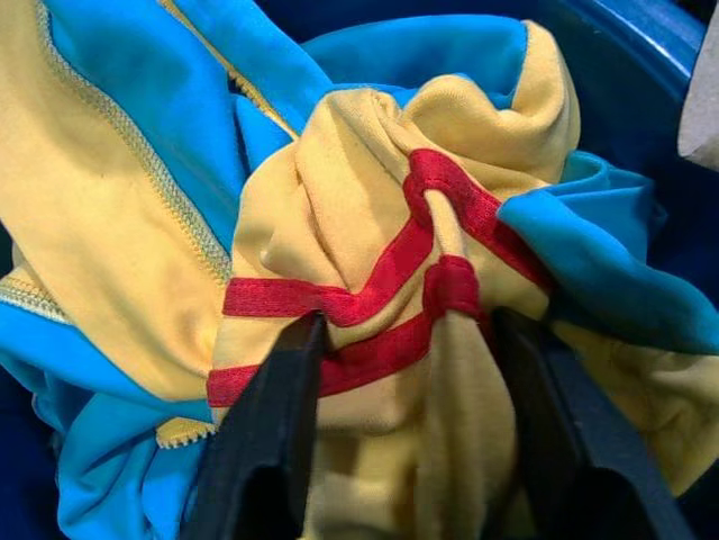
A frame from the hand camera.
Query: camera to point [681, 405] distance pls
I need it in mm. No need to be exact.
Result: Approx. 89 millimeters.
Query: camera to point [167, 375] distance pls
I need it in mm. No need to be exact.
Result: Approx. 121 millimeters.
Query: camera to point [699, 437] distance pls
I need it in mm. No need to be exact.
Result: Approx. 86 millimeters.
